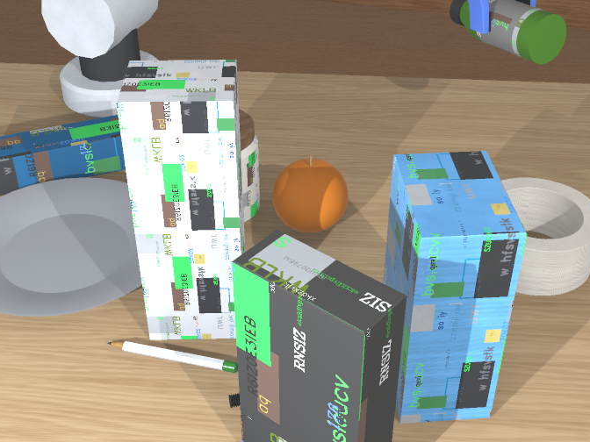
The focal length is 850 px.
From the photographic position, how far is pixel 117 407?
617 mm

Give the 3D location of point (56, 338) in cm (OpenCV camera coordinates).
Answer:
(-18.8, 9.3, 67.5)

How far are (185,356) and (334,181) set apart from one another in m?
0.210

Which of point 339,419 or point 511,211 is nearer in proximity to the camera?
point 339,419

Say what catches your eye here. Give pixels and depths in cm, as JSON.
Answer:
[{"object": "bottle", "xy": [517, 29], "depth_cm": 73.7}, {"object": "box", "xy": [184, 191], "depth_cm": 58.8}, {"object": "plate", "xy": [47, 249], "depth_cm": 75.9}]

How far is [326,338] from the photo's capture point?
0.462 metres

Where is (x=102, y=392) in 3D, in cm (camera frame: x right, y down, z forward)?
(-14.2, 12.6, 62.9)

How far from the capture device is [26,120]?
951mm

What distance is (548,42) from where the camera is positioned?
0.739 m

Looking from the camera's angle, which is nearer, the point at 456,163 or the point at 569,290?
the point at 456,163

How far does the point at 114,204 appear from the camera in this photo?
804mm

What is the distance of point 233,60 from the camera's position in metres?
0.595

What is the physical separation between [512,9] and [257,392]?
423 millimetres

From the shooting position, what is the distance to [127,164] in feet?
1.883

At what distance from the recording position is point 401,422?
1.978 feet

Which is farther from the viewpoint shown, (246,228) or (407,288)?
(246,228)

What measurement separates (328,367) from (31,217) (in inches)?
16.63

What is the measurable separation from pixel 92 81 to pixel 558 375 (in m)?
0.593
